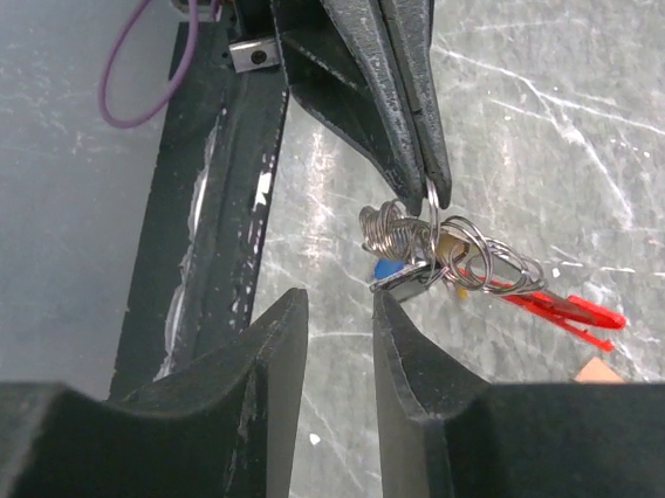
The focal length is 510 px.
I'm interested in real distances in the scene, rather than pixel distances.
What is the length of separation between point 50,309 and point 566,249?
0.474m

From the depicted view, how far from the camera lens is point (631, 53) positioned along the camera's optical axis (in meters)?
0.430

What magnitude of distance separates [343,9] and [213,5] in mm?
432

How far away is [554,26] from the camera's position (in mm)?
449

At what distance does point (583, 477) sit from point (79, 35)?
63.7 centimetres

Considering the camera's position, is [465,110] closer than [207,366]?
No

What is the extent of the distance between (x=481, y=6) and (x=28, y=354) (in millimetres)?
541

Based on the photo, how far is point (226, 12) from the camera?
51.3 cm

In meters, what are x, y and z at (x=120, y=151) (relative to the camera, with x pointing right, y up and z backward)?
(-0.210, 0.097, -0.511)

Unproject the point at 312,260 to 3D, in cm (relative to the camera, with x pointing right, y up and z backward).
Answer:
(-1.8, -1.0, -45.7)

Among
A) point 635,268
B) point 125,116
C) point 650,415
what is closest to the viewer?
point 650,415

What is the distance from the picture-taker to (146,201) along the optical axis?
49.5cm

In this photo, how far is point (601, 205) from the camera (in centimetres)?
41.5

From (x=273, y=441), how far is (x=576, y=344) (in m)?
0.371

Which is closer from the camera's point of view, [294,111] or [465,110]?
[465,110]

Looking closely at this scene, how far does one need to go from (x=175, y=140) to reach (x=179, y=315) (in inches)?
6.64

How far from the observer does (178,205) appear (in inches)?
19.16

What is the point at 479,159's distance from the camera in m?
0.442

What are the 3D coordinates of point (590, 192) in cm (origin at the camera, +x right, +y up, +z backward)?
(21.9, 4.8, -41.8)

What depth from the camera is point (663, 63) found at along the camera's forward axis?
42.4 centimetres

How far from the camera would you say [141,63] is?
20.63 inches

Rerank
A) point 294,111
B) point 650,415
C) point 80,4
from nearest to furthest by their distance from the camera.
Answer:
point 650,415, point 294,111, point 80,4

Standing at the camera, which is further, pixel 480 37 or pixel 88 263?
pixel 88 263
